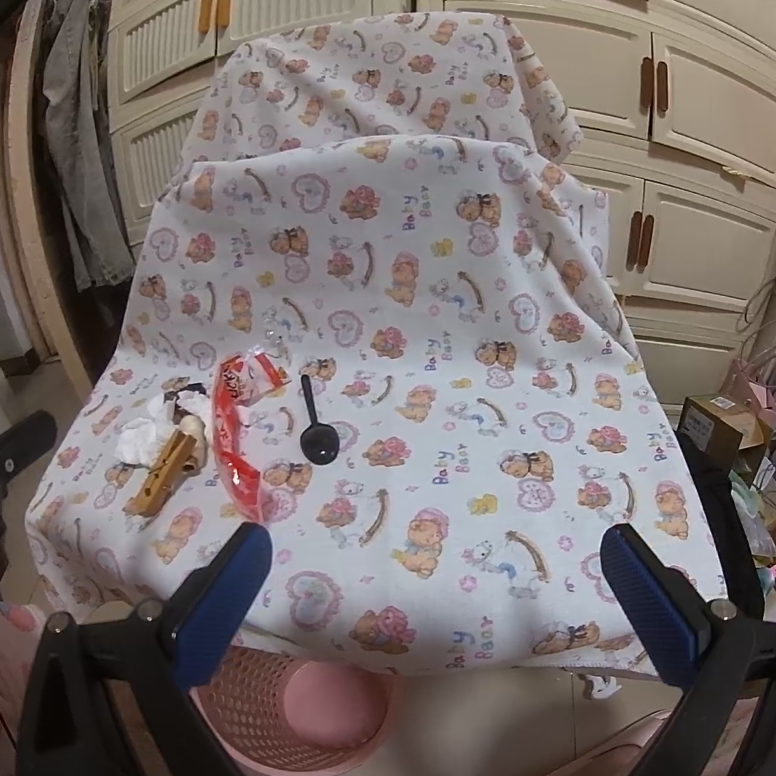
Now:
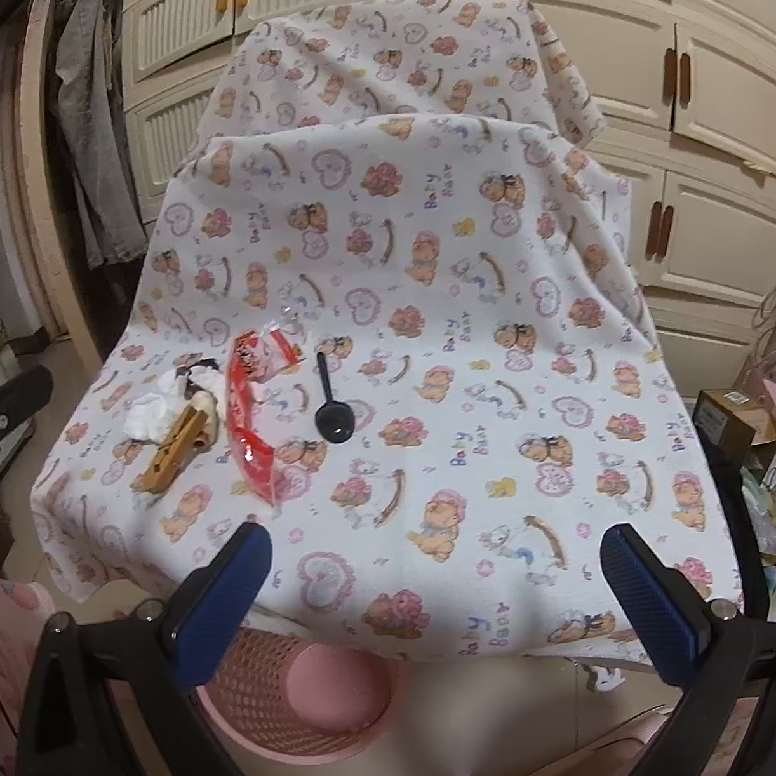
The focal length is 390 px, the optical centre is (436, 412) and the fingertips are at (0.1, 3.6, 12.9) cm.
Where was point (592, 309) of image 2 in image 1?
[571, 324]
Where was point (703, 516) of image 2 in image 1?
[687, 524]
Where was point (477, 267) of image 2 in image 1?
[456, 286]
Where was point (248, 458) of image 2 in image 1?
[235, 482]
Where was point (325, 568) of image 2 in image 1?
[313, 587]
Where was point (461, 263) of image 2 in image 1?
[440, 283]
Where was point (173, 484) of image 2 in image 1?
[164, 508]
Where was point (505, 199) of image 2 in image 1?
[482, 218]
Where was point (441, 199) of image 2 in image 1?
[419, 220]
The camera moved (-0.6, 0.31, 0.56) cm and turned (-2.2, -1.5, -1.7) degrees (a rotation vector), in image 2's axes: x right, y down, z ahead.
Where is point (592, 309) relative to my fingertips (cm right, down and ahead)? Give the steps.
Match in image 1: (571, 324)
Lens distortion: too large to triangulate
Depth by eye ≈ 31.6 cm
Right of the camera ≈ 13.8 cm
Down from the camera ≈ -9.1 cm
From the fingertips = (right, down, depth) - fingertips = (13.8, -9.1, 31.6) - (0.1, 3.6, 12.9) = (13.7, -12.7, 18.7) cm
Between the fingers? no
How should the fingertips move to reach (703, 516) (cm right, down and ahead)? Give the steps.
Match in image 1: (687, 524)
Lens distortion: too large to triangulate
Depth by eye ≈ 20.6 cm
Right of the camera ≈ 17.6 cm
Down from the camera ≈ 6.8 cm
From the fingertips = (right, down, depth) - fingertips = (17.6, 6.8, 20.6) - (0.1, 3.6, 12.9) = (17.5, 3.2, 7.7) cm
Between the fingers? no
